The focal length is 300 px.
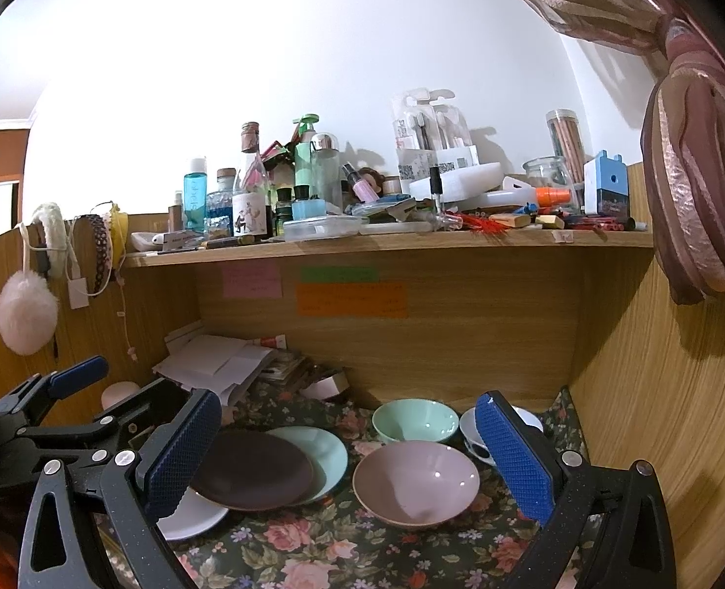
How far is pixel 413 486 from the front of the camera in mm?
351

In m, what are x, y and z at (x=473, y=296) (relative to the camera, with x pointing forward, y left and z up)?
(0.480, -0.185, -0.001)

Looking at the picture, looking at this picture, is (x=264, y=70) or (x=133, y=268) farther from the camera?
(x=264, y=70)

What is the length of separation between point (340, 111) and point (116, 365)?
0.610m

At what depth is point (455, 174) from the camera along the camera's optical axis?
301 mm

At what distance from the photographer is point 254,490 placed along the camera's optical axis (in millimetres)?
334

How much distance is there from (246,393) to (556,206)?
519 mm

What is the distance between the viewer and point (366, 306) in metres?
0.532

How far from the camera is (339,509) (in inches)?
12.50

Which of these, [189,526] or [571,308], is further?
[571,308]

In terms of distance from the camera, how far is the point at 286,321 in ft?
1.903

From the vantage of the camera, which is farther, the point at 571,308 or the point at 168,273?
the point at 168,273

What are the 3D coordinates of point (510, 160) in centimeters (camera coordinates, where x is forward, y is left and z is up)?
(43.2, -25.1, 22.7)

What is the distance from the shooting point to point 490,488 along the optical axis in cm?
33.6

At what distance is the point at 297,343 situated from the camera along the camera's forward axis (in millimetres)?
585

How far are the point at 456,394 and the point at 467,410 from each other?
0.133 feet

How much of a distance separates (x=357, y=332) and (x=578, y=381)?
41.3 centimetres

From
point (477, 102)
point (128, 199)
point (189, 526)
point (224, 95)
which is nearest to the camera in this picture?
point (189, 526)

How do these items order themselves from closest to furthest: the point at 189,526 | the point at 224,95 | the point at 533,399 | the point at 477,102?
the point at 189,526 → the point at 477,102 → the point at 533,399 → the point at 224,95

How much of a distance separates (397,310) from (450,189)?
0.265m

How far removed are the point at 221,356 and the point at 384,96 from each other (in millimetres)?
553

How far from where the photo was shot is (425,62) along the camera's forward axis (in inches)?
16.69

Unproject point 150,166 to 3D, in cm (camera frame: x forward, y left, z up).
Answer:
(61.4, 55.8, 35.5)
